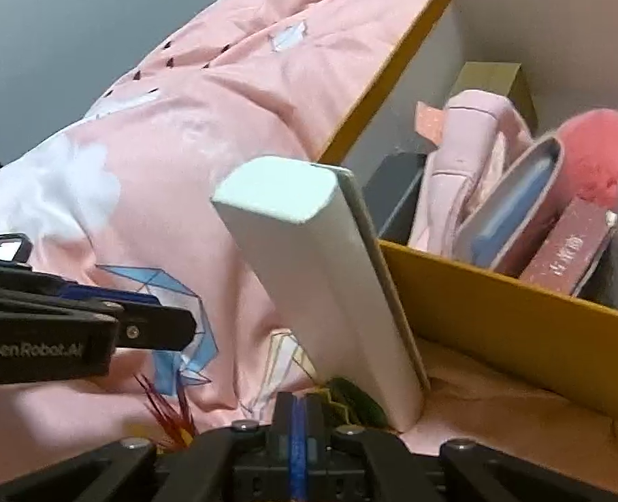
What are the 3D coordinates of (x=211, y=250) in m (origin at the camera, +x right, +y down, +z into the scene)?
(-0.056, 0.000, 0.291)

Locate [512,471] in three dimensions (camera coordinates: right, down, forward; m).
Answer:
(0.035, 0.037, 0.075)

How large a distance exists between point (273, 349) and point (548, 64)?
27.4cm

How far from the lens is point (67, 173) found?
12.28 inches

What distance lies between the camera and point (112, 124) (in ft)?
1.099

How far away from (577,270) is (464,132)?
0.331ft

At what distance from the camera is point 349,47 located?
0.386 meters

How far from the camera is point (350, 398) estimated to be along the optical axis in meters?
0.257

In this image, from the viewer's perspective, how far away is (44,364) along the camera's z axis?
0.423 feet

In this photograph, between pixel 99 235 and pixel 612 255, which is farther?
pixel 99 235

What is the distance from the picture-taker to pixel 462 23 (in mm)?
331

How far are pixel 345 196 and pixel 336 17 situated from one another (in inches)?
14.20

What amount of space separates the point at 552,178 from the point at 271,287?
0.134 meters

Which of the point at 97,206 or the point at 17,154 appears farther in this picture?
the point at 17,154

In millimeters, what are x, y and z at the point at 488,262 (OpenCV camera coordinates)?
(72, 4, 198)

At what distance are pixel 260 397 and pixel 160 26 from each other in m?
1.406

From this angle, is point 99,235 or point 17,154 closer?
point 99,235

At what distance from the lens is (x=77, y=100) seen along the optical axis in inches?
50.76

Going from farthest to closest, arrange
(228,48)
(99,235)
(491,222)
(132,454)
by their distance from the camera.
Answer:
(228,48) > (99,235) > (491,222) > (132,454)

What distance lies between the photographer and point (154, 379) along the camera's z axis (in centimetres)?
27.5

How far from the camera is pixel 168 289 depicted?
0.287 metres

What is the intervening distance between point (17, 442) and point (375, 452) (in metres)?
0.180

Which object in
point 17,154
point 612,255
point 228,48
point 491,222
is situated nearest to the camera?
point 612,255
